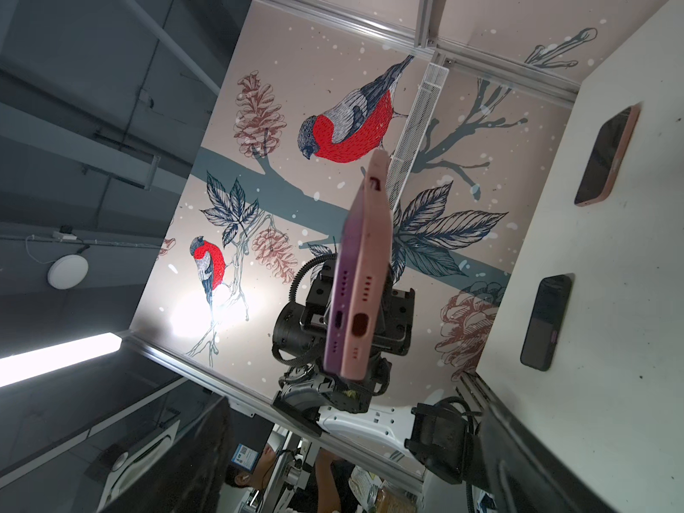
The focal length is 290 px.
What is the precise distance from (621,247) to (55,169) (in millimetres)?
3231

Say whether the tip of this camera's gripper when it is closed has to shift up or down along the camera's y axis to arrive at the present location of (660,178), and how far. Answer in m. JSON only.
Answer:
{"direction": "up", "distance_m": 0.143}

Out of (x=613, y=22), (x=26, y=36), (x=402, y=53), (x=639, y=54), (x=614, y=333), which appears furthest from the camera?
(x=26, y=36)

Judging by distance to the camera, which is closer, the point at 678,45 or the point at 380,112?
the point at 678,45

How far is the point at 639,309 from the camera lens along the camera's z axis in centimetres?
31.1

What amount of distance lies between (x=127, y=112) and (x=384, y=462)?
10.503 feet

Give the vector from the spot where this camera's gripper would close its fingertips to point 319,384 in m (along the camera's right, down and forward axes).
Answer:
(-0.032, 0.110, 0.293)

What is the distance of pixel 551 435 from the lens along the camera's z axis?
37.6 cm

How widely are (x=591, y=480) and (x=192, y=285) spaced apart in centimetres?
92.8

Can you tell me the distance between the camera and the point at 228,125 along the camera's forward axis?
880 millimetres

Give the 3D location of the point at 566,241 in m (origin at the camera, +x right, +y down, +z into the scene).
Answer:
(0.404, -0.025, 0.496)

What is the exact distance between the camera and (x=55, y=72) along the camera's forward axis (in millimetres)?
2102

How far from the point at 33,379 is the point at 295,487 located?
28.70 inches

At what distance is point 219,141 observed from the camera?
884mm

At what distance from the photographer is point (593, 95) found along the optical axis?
1.919 ft

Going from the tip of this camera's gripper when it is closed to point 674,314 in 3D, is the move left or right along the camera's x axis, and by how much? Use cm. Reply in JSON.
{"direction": "right", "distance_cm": 33.0}

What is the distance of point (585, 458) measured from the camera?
315 millimetres

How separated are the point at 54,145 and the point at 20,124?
17.4cm

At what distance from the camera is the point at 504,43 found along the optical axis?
67.9cm

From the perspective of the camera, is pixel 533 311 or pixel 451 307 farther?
pixel 451 307

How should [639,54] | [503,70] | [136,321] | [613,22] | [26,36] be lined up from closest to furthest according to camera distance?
[639,54] < [613,22] < [503,70] < [136,321] < [26,36]

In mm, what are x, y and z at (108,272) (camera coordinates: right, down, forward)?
(-1853, 119, 2404)

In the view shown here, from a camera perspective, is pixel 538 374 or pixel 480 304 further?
pixel 480 304

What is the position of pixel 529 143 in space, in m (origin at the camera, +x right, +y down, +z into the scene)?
(0.500, -0.282, 0.736)

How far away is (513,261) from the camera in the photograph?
73.5 cm

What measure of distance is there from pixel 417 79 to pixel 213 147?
62.5 cm

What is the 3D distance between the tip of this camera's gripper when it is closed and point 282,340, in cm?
25.7
